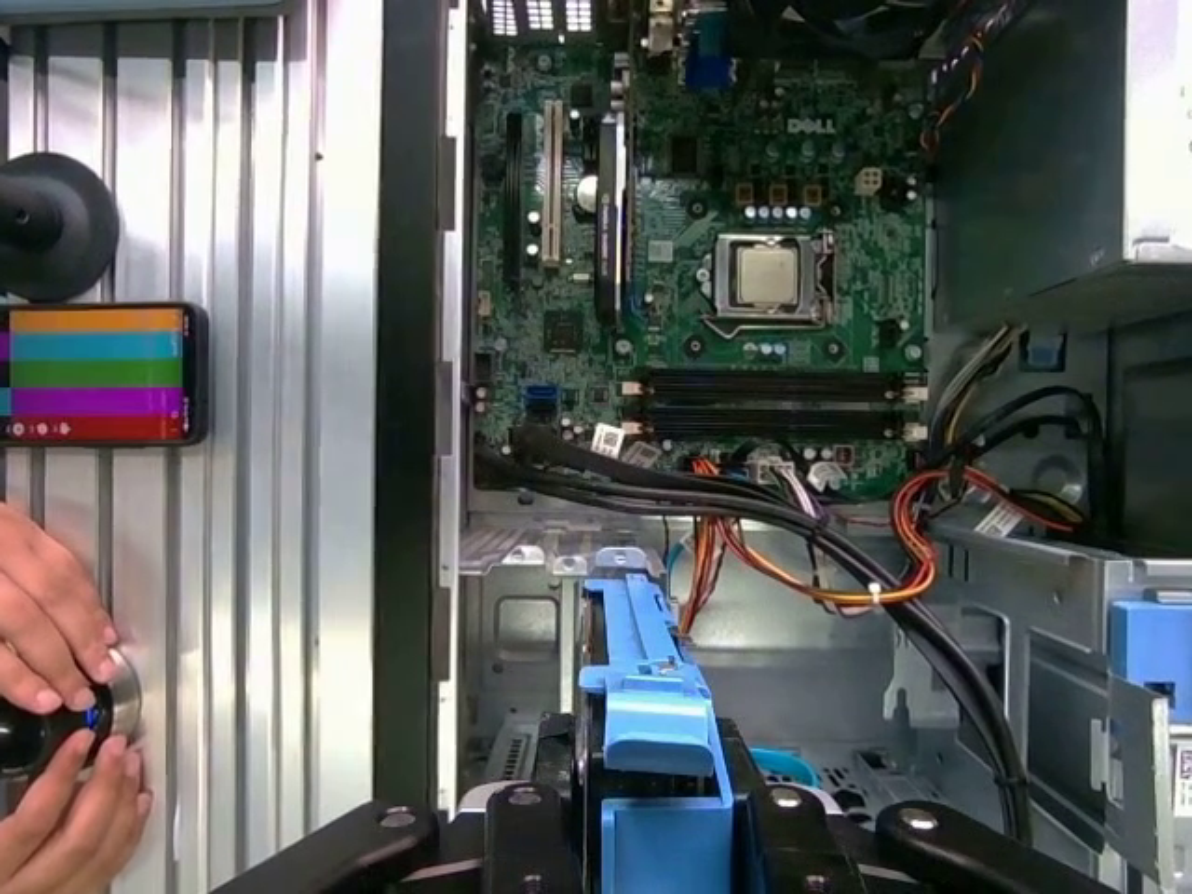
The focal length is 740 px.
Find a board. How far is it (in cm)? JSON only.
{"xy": [796, 131], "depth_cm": 39.6}
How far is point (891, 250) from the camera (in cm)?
39.7
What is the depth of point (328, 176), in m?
0.415
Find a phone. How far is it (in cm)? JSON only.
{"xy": [94, 373], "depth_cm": 40.3}
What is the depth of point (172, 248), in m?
0.415
